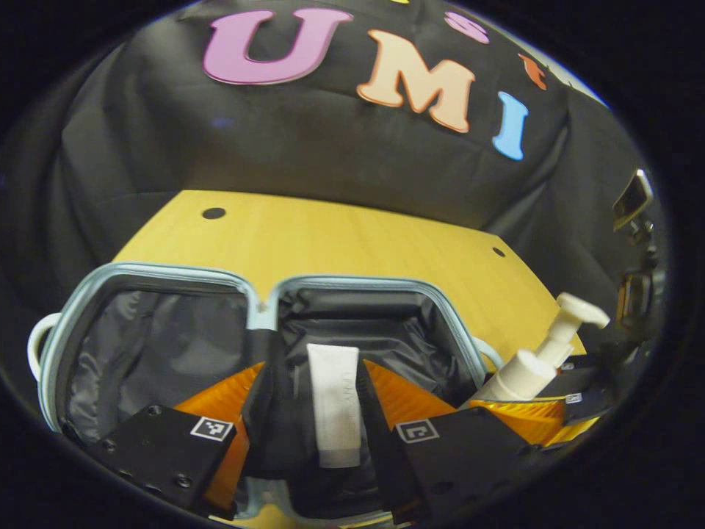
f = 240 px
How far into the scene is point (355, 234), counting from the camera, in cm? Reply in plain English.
The camera is separated from point (355, 234) by 52.3 cm.

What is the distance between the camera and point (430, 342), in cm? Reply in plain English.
Seen from the camera, point (430, 342) lies at a depth of 29.3 cm.

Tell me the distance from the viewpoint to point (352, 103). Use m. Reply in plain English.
Point (352, 103) appears at a camera distance of 0.414 m.

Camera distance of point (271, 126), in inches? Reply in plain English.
The estimated depth of point (271, 126) from the camera is 16.6 in.

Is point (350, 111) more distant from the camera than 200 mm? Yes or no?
yes

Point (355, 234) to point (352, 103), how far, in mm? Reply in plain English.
Point (352, 103) lies at a distance from point (355, 234) of about 352 mm.

